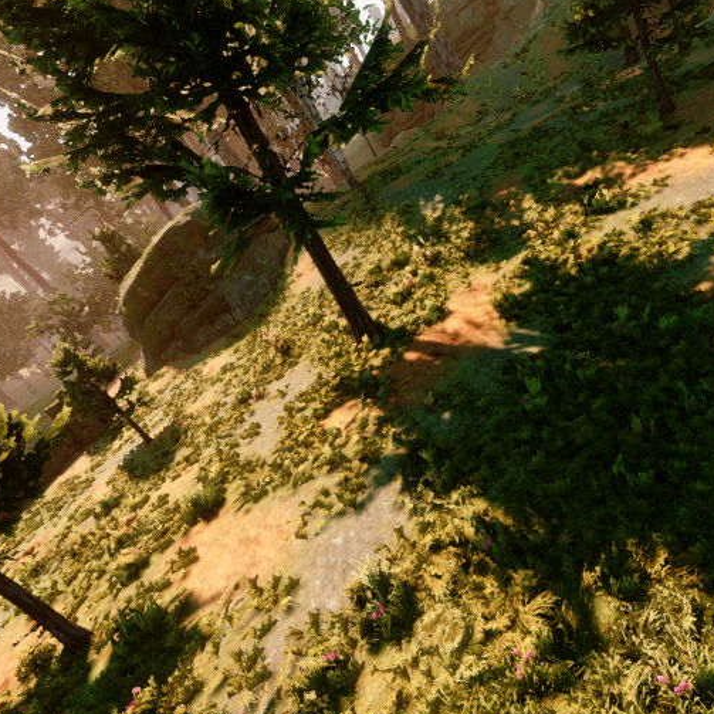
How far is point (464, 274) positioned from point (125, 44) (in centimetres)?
834

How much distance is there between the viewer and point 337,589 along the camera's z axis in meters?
5.59

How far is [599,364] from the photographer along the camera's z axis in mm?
6886

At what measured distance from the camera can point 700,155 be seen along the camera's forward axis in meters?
9.01

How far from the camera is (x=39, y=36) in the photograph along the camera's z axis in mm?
7960

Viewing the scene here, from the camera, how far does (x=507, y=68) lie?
983 inches

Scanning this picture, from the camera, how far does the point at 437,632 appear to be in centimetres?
461

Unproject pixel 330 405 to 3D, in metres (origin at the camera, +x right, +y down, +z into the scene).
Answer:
(-0.52, 0.97, 9.55)

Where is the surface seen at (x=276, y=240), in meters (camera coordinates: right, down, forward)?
(-3.67, -5.43, 20.99)

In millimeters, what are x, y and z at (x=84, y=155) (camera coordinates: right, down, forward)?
(-4923, -3691, 8412)

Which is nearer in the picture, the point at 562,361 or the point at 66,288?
the point at 562,361

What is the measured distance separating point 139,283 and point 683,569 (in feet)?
66.7

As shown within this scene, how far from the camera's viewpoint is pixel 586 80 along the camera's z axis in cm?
1950

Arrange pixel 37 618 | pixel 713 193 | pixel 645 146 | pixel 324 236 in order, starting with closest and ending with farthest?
pixel 37 618 < pixel 713 193 < pixel 645 146 < pixel 324 236

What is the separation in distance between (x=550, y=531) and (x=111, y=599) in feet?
22.5

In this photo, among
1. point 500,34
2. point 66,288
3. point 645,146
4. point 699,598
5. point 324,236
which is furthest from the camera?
point 66,288

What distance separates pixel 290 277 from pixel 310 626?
15.2m

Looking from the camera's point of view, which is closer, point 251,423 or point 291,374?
point 251,423

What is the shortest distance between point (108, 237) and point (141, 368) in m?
6.68

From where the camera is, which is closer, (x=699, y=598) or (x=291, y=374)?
(x=699, y=598)

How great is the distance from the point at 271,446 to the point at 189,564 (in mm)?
2520

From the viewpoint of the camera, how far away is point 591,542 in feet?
15.6

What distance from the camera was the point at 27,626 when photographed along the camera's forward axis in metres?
8.59
